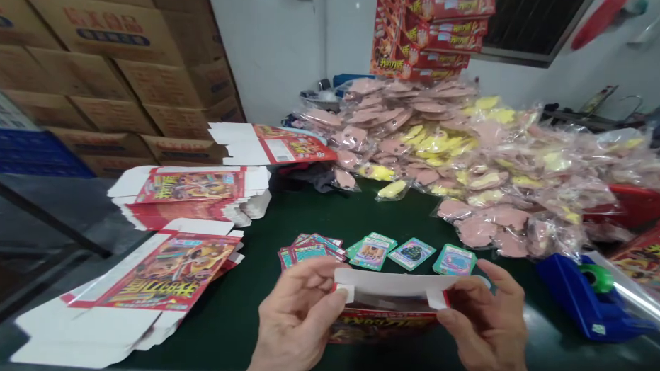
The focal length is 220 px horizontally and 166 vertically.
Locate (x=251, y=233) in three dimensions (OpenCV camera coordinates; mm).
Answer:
(-148, 124, 450)

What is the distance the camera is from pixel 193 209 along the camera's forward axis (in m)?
0.439

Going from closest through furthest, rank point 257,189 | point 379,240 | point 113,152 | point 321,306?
point 321,306, point 379,240, point 257,189, point 113,152

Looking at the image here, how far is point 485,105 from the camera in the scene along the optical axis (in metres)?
0.628

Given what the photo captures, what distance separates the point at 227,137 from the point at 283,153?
18.9cm

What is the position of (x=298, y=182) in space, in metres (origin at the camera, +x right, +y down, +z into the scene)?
(-0.077, -0.006, 0.619)

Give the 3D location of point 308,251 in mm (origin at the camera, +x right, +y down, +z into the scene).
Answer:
(-36, 153, 383)

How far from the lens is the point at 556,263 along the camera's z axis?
0.304 metres

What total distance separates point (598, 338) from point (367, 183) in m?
0.595

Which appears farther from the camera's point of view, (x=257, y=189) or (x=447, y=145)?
(x=447, y=145)

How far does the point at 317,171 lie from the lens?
2.184 feet

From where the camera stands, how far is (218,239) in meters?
0.395

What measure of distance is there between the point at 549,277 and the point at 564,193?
0.203 meters

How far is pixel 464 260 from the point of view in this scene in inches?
13.76

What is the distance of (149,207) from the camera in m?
0.445

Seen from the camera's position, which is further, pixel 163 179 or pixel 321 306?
pixel 163 179

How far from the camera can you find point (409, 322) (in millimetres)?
169

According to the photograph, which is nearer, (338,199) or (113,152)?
(338,199)

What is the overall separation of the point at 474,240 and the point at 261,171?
0.480 metres

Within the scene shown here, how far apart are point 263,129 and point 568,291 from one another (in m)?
0.890

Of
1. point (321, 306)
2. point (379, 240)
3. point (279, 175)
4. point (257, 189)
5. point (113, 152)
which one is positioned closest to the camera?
point (321, 306)

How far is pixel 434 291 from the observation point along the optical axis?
0.168 meters

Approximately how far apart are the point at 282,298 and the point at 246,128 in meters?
0.726
